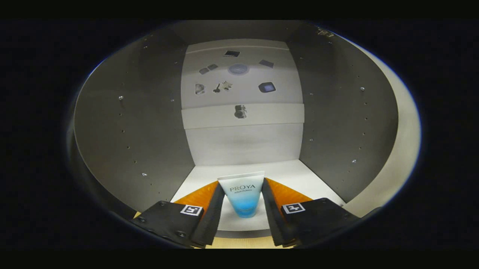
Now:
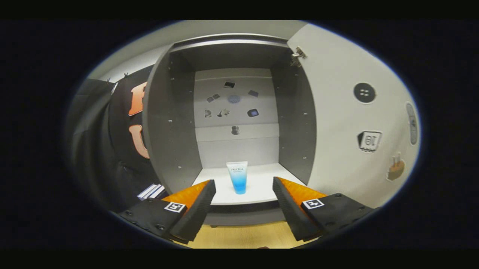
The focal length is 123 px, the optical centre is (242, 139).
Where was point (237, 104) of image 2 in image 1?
[243, 75]
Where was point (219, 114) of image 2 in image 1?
[216, 89]
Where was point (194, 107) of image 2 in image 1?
[182, 82]
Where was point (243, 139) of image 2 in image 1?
[251, 125]
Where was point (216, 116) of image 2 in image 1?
[211, 92]
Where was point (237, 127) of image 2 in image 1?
[242, 107]
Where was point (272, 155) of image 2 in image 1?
[292, 149]
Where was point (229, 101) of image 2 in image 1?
[231, 72]
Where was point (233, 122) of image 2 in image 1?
[237, 100]
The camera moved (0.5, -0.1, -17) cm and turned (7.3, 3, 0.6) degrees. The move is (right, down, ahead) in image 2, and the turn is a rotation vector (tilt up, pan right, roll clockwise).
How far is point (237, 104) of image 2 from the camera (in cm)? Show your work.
Same point in image 1: (243, 75)
Lens distortion: too large to triangulate
Estimated depth ≈ 50.8 cm
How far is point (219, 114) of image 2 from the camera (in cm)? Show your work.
Same point in image 1: (216, 89)
Lens distortion: too large to triangulate
Estimated depth ≈ 50.7 cm
